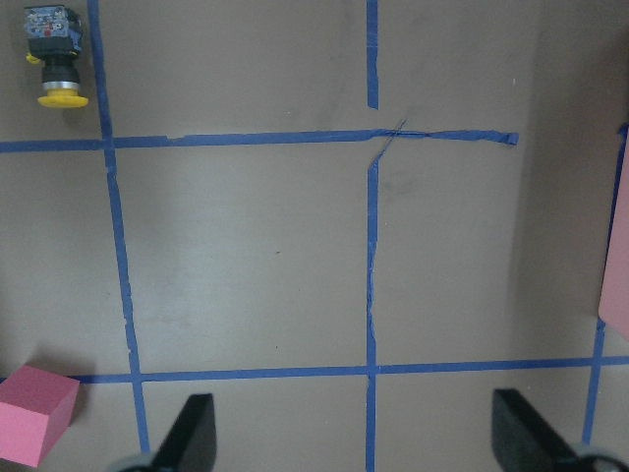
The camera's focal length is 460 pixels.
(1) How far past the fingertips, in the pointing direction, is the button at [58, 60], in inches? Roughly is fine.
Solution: 9
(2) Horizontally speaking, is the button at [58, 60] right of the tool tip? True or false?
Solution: false
